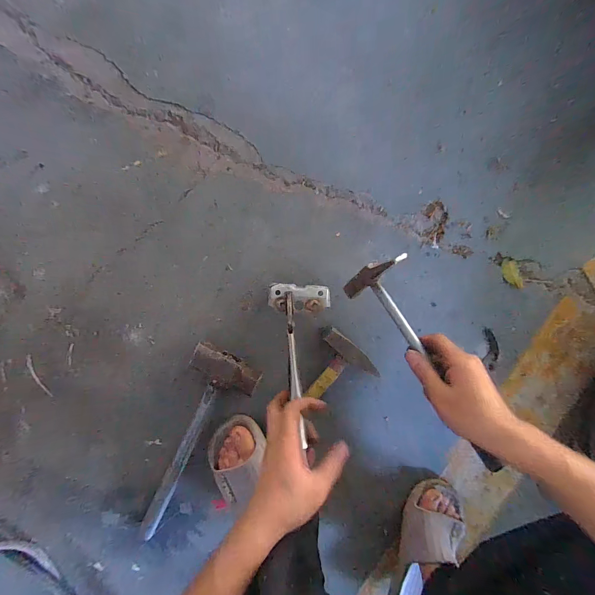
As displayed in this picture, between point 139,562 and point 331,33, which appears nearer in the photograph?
point 331,33

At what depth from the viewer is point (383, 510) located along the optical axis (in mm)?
551

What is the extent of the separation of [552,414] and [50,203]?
915 mm

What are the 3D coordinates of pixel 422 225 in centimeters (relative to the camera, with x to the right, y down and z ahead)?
(20.4, -11.8, 48.9)

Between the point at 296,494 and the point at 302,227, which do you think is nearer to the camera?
the point at 296,494

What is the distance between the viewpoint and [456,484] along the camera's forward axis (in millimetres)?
552

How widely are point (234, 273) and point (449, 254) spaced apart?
0.356m

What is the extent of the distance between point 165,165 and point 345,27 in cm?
32.6

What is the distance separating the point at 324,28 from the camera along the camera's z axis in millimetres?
429

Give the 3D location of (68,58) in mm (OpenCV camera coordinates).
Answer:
(-318, -332, 417)

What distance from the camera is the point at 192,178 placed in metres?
0.450

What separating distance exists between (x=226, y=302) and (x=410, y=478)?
1.511 feet

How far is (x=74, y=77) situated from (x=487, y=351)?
0.767m

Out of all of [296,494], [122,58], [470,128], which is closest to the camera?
[296,494]

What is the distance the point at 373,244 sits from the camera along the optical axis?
1.587 ft

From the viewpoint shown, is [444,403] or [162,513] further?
[162,513]

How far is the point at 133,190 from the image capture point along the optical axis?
443 mm

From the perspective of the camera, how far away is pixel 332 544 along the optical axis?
0.546 metres

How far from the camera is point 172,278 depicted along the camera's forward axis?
0.469 metres

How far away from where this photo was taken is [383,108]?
45.3 cm

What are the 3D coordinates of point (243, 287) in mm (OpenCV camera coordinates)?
(-88, -16, 487)

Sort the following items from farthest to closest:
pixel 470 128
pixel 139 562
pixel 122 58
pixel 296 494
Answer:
pixel 139 562 > pixel 470 128 > pixel 122 58 > pixel 296 494

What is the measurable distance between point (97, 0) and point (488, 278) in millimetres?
716
